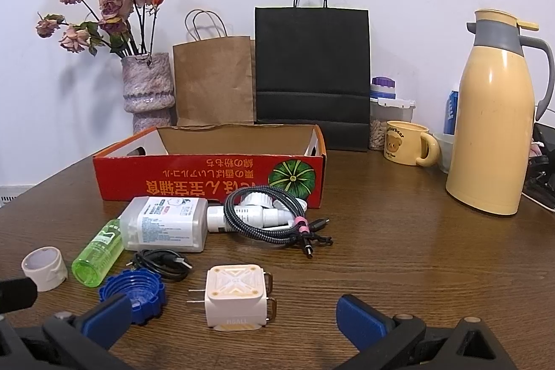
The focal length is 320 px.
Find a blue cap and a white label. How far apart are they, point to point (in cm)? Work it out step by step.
Blue cap: at (144, 287), depth ~ 25.2 cm
White label: at (165, 219), depth ~ 29.6 cm
Gap across the image ~ 5.9 cm
Depth gap = 29.6 - 25.2 = 4.4 cm
Total distance = sqrt(gap across the image**2 + depth gap**2) = sqrt(5.9**2 + 4.4**2) = 7.4 cm
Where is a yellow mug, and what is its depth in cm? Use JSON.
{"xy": [406, 141], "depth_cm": 54.3}
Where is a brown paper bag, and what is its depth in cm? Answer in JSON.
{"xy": [214, 70], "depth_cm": 69.0}
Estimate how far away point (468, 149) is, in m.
0.360
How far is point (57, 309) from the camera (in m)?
0.239
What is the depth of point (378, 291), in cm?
24.7
